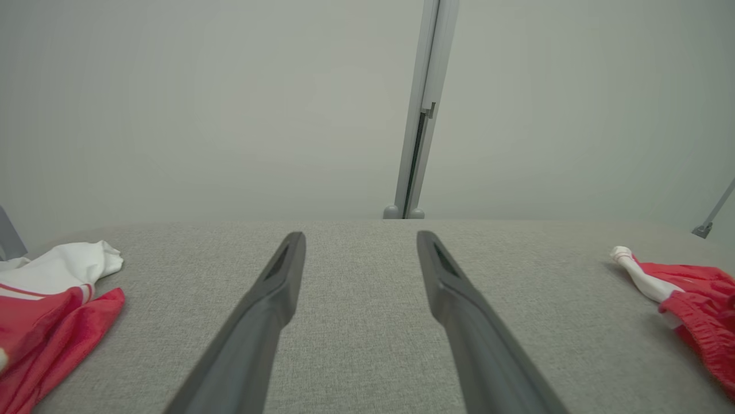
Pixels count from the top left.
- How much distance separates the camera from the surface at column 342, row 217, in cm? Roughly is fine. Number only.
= 75
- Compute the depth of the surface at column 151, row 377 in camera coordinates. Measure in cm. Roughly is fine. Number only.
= 18
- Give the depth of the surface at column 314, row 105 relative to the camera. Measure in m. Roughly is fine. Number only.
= 0.61
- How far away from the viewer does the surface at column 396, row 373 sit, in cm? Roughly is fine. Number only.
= 20
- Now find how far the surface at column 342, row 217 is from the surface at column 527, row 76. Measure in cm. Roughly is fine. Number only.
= 54
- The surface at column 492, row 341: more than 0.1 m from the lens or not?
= No
